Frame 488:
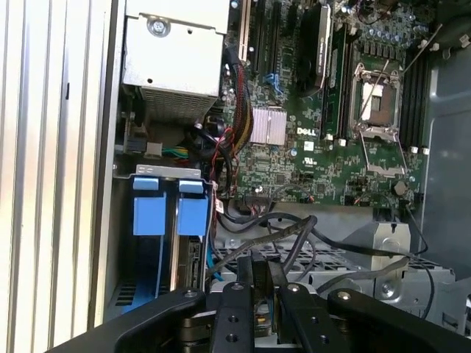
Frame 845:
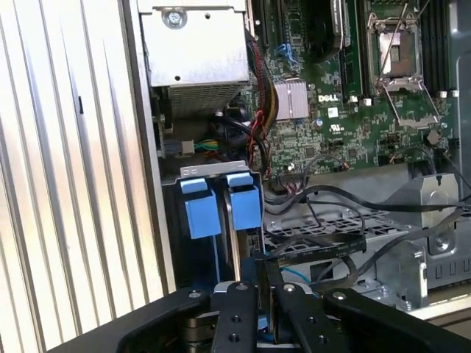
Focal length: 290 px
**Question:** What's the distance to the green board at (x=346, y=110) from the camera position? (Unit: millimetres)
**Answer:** 365

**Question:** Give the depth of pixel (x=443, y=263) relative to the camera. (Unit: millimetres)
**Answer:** 314

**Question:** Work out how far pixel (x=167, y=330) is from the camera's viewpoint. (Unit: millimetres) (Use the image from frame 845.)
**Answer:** 100

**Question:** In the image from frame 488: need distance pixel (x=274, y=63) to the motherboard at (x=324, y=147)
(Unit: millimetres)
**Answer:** 126

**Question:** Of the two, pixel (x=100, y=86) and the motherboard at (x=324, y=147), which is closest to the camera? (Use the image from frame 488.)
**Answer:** pixel (x=100, y=86)

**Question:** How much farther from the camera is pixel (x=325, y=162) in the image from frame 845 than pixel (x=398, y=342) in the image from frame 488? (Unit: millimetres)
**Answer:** 276

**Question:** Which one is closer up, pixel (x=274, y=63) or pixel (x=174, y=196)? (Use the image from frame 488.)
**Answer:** pixel (x=174, y=196)

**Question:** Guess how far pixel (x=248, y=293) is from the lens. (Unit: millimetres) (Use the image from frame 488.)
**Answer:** 108

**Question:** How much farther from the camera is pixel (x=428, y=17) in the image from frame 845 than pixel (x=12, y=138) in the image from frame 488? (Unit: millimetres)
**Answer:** 79

